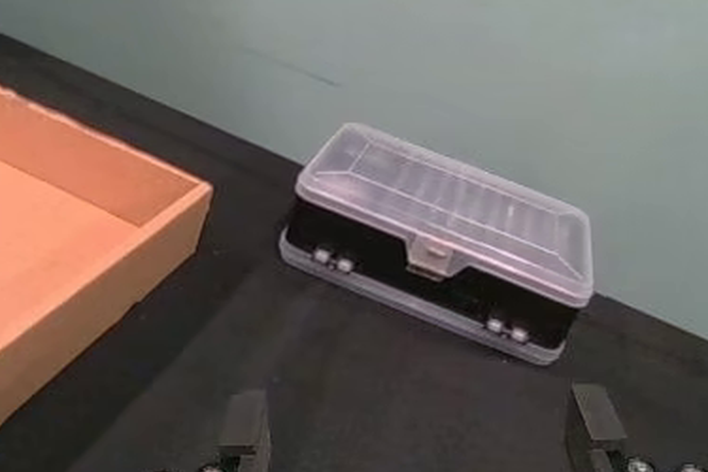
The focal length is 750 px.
real length of the box at pixel [404, 225]:
15.2 centimetres
